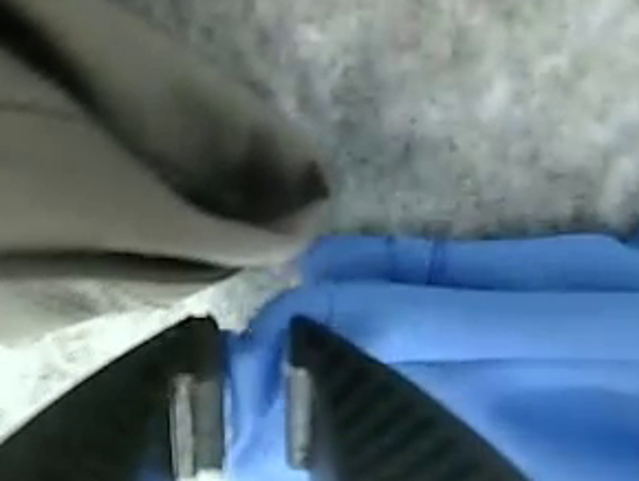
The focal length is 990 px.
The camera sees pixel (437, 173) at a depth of 134 millimetres.
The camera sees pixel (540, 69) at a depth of 127 millimetres.
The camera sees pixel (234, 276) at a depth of 137 millimetres.
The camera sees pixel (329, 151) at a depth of 129 millimetres.
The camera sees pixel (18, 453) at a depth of 103 millimetres.
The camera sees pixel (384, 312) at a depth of 135 millimetres.
